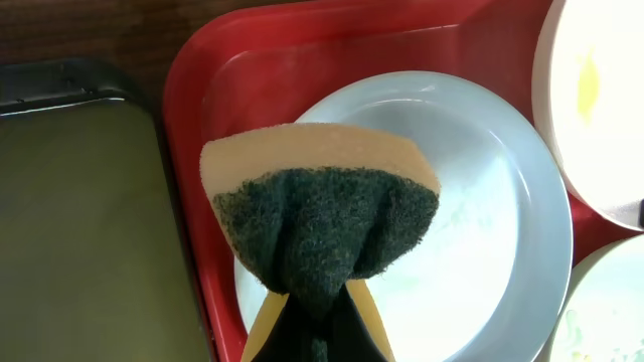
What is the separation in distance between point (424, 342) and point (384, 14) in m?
0.187

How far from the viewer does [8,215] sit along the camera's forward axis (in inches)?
5.85

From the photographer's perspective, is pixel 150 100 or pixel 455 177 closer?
pixel 150 100

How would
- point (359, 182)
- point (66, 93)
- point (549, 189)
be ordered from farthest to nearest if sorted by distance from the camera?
point (549, 189) → point (66, 93) → point (359, 182)

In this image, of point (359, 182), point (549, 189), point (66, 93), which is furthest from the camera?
point (549, 189)

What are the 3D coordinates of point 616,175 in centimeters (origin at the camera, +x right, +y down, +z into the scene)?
(19.2, -0.4, 21.2)

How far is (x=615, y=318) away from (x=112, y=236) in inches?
12.16

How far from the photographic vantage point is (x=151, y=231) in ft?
0.526

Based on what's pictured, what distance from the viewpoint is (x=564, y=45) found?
0.605 feet

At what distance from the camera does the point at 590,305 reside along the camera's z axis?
8.30 inches

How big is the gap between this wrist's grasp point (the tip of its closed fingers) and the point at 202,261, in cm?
8.0

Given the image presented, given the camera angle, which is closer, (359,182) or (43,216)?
(359,182)

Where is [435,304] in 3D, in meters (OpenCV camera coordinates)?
(0.066, 0.073, 0.193)

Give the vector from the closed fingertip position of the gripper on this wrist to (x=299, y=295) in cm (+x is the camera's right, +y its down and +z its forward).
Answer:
(-0.5, -0.8, -2.1)

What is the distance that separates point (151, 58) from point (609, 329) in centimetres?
32.3

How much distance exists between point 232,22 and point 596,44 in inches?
8.34

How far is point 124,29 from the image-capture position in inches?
6.31

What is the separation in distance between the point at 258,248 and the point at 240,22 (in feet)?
0.416

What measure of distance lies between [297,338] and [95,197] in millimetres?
142

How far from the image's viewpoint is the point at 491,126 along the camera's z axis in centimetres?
18.4

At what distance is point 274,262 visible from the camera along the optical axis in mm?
75

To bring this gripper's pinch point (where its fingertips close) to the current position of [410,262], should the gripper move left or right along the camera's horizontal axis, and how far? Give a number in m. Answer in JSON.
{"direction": "right", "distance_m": 0.051}

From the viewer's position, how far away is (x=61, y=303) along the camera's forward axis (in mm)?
154

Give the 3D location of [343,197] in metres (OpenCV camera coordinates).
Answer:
(0.004, 0.003, 0.071)

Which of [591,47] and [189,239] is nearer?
[189,239]

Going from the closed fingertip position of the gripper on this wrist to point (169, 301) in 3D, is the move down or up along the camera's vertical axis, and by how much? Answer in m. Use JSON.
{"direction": "down", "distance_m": 0.026}

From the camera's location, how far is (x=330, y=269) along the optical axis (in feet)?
0.241
